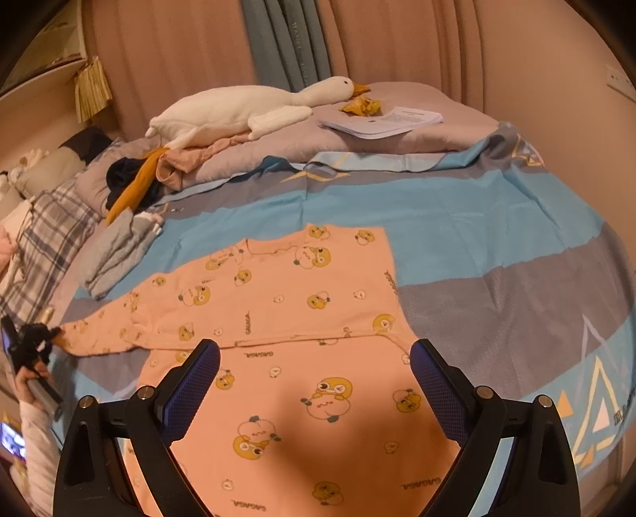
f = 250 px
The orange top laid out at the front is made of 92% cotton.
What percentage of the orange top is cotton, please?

92%

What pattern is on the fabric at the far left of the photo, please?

A plaid check pattern

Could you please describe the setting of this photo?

It is a bedroom, with clothes and other items lying on a bed.

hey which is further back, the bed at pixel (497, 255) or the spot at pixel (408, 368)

the bed at pixel (497, 255)

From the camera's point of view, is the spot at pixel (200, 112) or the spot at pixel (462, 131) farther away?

the spot at pixel (200, 112)

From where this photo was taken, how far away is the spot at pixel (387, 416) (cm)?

18.3 centimeters

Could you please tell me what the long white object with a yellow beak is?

A plush duck or goose toy

